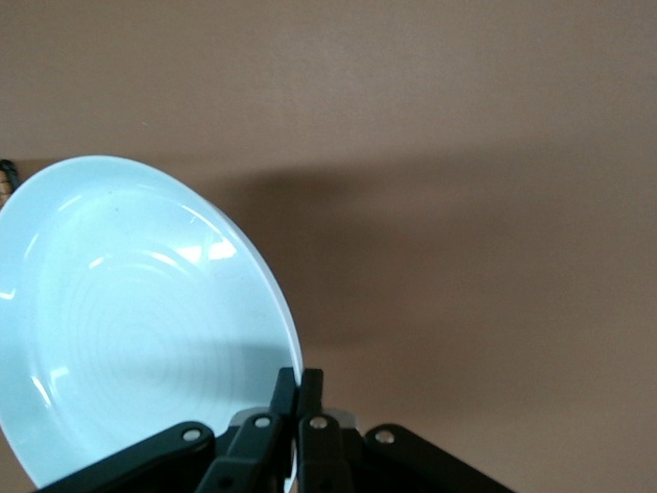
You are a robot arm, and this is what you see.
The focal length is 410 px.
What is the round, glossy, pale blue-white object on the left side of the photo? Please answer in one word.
Plate

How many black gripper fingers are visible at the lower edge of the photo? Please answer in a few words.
Two gripper fingers.

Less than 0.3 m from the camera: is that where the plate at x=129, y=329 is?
yep

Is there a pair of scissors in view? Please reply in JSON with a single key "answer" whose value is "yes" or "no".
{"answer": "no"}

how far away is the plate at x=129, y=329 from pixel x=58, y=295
0.043 m

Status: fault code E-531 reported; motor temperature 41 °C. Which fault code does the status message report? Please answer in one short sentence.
The reported fault code is E-531.

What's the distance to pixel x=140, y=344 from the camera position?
0.201 m

